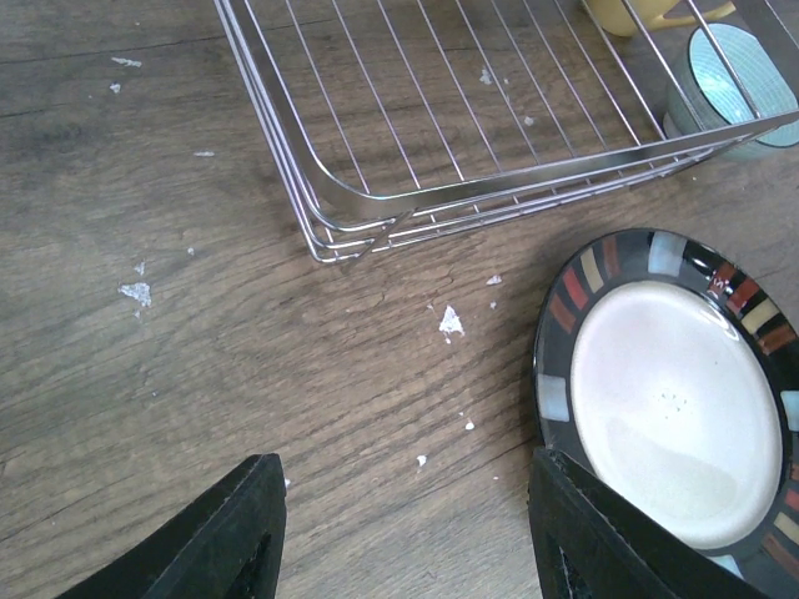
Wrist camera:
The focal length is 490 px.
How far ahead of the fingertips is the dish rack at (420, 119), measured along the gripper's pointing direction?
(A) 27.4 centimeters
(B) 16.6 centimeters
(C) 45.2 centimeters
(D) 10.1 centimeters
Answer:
A
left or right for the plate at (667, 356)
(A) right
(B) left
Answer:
A
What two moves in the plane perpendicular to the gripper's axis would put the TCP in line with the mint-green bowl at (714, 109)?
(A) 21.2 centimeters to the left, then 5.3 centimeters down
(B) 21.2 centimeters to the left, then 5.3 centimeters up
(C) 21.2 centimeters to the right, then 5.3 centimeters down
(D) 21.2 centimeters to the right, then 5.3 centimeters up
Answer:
D
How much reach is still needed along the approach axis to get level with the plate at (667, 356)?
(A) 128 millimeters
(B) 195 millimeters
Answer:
B
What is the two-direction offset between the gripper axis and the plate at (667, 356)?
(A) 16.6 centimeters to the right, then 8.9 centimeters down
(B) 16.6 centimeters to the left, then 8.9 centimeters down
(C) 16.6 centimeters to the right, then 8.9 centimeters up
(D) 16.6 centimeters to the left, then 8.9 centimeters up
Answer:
A
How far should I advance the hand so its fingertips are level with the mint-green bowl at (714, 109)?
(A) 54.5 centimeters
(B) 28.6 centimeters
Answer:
B
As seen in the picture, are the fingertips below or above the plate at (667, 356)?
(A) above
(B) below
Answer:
B
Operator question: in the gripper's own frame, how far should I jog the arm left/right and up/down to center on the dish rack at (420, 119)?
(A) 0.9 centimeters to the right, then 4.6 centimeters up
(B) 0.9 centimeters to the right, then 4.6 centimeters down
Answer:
A
